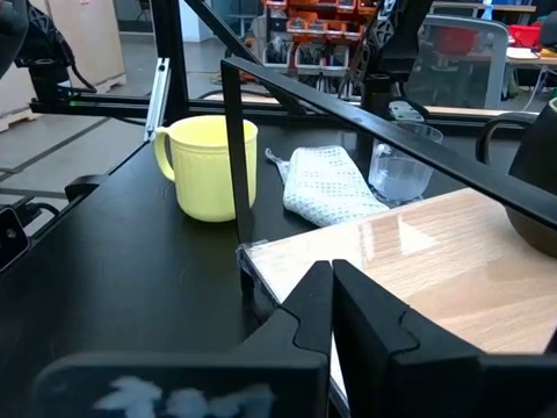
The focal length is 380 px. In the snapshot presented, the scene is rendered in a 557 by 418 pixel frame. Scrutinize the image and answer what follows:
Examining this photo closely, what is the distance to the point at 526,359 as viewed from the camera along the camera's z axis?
3.4 cm

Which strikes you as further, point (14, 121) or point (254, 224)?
point (14, 121)

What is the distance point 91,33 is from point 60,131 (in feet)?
3.415

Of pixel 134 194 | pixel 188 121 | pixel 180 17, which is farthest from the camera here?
pixel 180 17

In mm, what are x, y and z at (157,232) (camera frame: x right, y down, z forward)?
(-119, 24, 375)

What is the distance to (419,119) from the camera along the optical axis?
64.6 cm

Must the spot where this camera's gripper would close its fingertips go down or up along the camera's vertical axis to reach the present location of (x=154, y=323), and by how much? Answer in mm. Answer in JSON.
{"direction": "down", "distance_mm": 65}

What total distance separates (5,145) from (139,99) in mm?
2553

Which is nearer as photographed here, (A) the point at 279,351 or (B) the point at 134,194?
(A) the point at 279,351

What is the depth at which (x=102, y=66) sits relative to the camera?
350.3cm

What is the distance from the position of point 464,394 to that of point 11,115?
3.592 metres

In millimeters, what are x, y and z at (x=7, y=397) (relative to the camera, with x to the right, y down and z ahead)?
(-162, 113, 228)

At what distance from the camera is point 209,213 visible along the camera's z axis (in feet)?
1.226

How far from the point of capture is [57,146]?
2656mm

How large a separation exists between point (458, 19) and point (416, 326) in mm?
1260

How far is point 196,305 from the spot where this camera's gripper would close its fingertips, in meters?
0.207

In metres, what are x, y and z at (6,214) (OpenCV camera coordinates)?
(-0.228, 0.004, 0.322)

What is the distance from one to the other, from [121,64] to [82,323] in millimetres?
3988

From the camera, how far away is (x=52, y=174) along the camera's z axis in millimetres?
2284

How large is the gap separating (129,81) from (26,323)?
152.54 inches

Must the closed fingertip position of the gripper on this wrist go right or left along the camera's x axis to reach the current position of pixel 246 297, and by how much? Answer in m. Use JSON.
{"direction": "left", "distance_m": 0.040}

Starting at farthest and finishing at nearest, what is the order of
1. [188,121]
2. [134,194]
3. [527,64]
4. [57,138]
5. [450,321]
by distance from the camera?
[57,138]
[527,64]
[134,194]
[188,121]
[450,321]

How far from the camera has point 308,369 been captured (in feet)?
0.112

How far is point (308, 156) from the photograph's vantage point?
50.7 cm

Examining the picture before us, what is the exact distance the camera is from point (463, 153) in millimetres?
563

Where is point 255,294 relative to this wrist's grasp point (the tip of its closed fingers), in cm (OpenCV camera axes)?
(-3.2, 4.7, 18.3)

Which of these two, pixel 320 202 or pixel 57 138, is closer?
pixel 320 202
